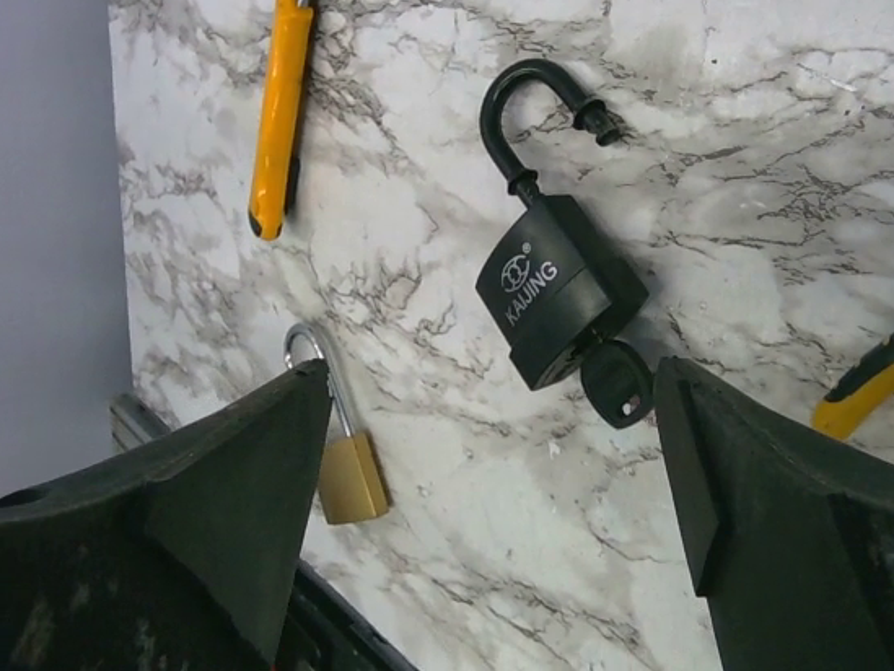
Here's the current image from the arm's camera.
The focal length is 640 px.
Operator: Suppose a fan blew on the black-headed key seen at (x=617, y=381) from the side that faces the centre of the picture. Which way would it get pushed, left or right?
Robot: right
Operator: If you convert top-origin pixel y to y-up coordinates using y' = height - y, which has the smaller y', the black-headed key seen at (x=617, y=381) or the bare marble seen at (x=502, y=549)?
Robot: the bare marble
